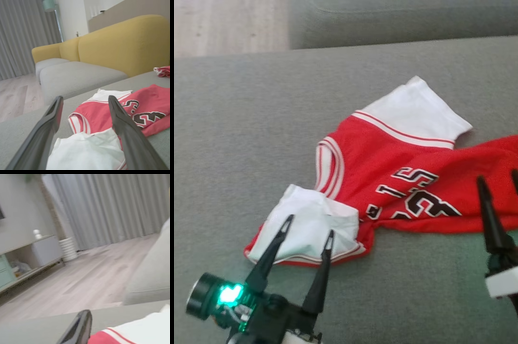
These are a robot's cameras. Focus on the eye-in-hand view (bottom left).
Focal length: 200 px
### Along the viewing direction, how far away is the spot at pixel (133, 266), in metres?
Looks like 2.043 m.

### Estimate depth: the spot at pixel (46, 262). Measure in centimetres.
Depth: 298.8 cm.

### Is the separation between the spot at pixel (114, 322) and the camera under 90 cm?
yes

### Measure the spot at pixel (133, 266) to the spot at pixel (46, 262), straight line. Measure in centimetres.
I'd say 137.6 cm.

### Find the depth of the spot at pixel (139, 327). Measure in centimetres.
The spot at pixel (139, 327) sits about 30.4 cm away.

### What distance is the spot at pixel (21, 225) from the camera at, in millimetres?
3229 mm from the camera.

